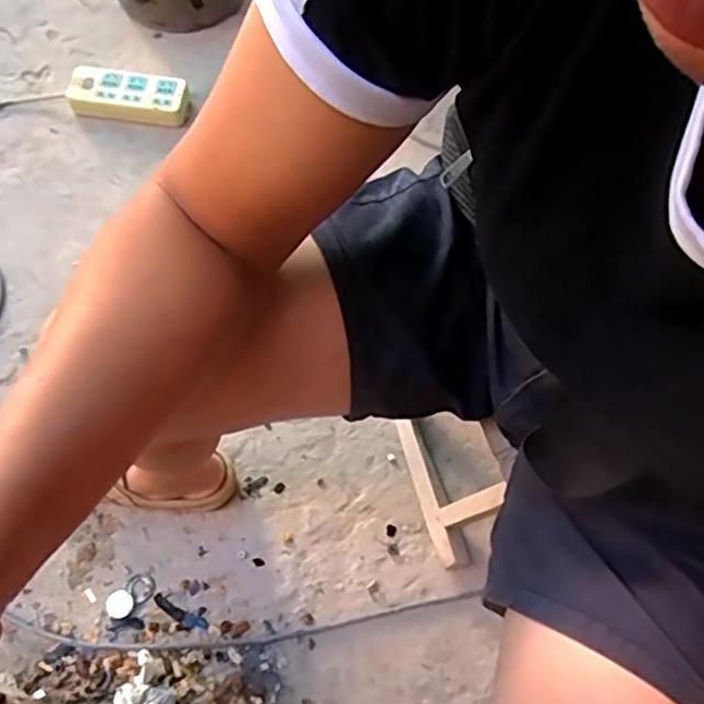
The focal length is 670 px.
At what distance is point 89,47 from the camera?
3.924 feet

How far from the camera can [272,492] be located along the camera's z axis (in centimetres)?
83.4

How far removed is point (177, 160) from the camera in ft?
1.085

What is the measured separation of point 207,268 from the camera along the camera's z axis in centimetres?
33.0

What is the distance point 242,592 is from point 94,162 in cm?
72.4

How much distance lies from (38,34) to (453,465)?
1043mm

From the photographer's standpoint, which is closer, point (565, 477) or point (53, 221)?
point (565, 477)

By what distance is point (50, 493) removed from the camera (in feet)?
0.866

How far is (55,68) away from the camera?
1157 mm

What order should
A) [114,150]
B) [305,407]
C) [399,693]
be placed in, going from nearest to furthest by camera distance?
[305,407] → [399,693] → [114,150]

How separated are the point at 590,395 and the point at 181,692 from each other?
563 millimetres

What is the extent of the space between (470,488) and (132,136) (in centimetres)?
77.3

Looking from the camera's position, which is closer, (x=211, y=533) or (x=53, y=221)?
(x=211, y=533)

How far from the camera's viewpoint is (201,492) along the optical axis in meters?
0.776

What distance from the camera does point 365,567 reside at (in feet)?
2.622

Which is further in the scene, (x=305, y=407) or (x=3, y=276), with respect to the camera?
(x=3, y=276)

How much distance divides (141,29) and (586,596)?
48.75 inches

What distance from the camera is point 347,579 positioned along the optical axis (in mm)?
789

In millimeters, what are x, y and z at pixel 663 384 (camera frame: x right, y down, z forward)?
(181, 19, 397)

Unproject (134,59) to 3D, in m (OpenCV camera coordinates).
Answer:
(-0.384, -0.514, 1.181)

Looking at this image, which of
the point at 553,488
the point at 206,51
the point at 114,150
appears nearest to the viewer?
the point at 553,488

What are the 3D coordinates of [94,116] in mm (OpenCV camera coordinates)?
(-421, -383, 1086)

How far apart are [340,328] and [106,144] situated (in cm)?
79.2
